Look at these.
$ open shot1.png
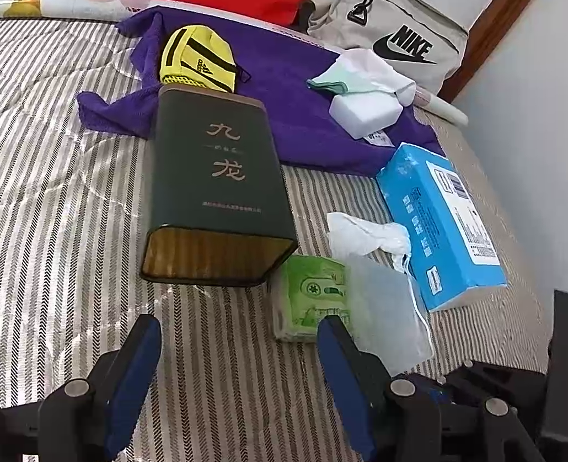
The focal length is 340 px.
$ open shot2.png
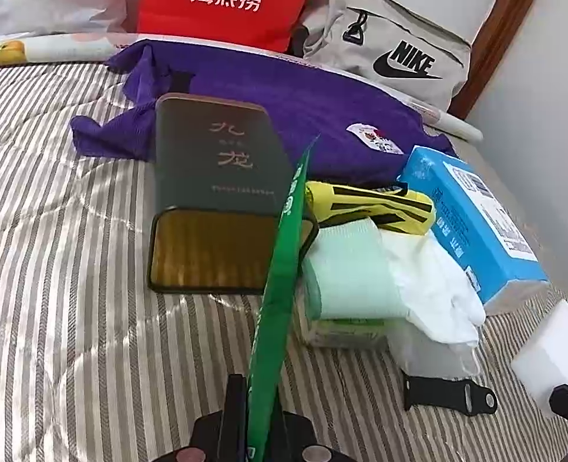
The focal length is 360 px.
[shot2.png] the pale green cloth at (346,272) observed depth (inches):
7.7
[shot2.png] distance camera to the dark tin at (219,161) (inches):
7.0
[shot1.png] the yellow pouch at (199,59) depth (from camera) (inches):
11.2
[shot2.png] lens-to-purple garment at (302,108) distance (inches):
16.2
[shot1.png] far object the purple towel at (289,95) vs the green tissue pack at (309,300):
purple towel
